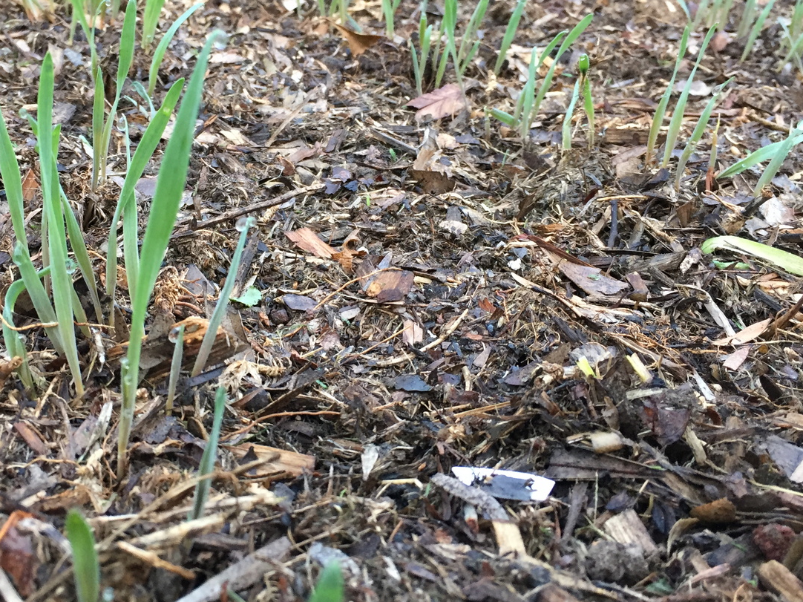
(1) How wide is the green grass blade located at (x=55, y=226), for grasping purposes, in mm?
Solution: 5
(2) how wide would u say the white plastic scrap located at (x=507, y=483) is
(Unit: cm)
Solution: 0.7
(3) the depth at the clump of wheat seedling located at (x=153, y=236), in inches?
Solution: 9.2
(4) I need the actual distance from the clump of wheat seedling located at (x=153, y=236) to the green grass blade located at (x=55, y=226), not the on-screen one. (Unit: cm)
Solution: 3.9
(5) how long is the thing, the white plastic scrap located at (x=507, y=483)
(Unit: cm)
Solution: 2.7
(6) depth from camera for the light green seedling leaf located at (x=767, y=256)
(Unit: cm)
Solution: 37.4
